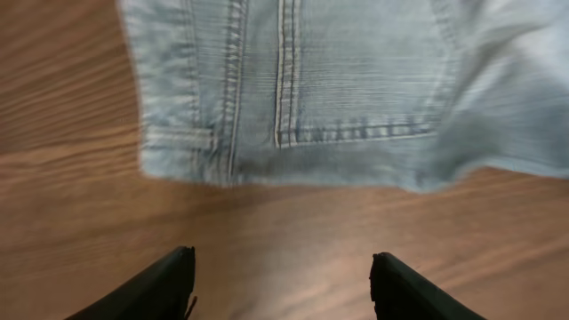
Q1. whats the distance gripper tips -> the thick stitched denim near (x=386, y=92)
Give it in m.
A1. That's about 0.149 m.

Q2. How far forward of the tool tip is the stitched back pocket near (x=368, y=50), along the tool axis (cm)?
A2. 13.7 cm or so.

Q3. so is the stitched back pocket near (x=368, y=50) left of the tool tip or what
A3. No

